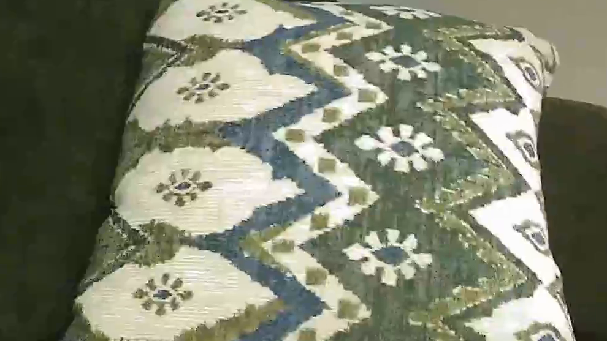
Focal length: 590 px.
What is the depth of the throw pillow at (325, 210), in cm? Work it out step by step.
True size: about 34.1 cm
Edge pixels: (112, 187), (549, 235)
Apparent size = sqrt((549 - 112)^2 + (235 - 187)^2) = 440 px
Distance from the camera = focal length * true size / apparent size = 590 * 34.1 / 440 = 45.7 cm
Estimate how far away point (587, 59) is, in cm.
152.8
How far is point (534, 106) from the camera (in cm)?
51.8
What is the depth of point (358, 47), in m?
0.471
